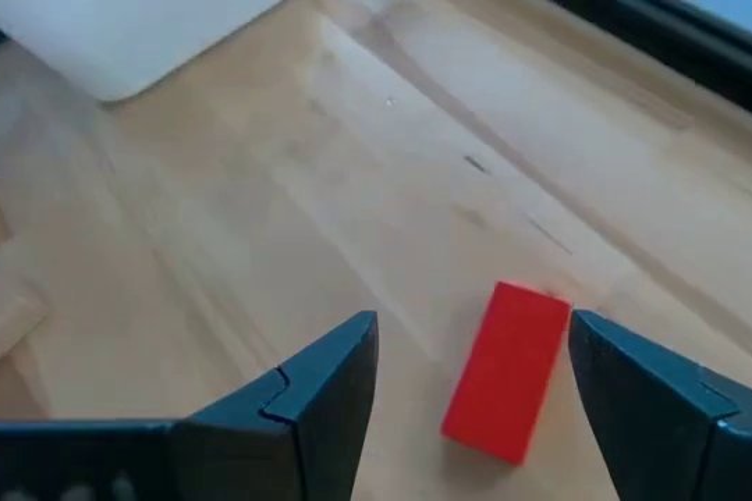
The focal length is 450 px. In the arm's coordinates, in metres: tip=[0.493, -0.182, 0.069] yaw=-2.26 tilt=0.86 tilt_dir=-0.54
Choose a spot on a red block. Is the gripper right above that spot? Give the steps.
Red block: pixel (510, 368)
Spot straight below the gripper: (493, 382)
Gap right in the image: about 0.006 m
Gap up in the image: about 0.005 m
Image right, in the arm's axes = (cos(yaw), sin(yaw)) = (cos(-2.26), sin(-2.26)) = (-0.636, -0.772)
Image up, in the arm's axes = (-sin(yaw), cos(yaw)) = (0.772, -0.636)
Move = gap right * image right + gap up * image up = 0.006 * (-0.636, -0.772) + 0.005 * (0.772, -0.636) = (0.000, -0.008) m
Goal = tip + move = (0.493, -0.182) + (0.000, -0.008) = (0.493, -0.190) m
Distance to move = sqrt(0.000^2 + (-0.008)^2) = 0.008 m
Lined up (within 0.02 m)? 0.008 < 0.02, so yes
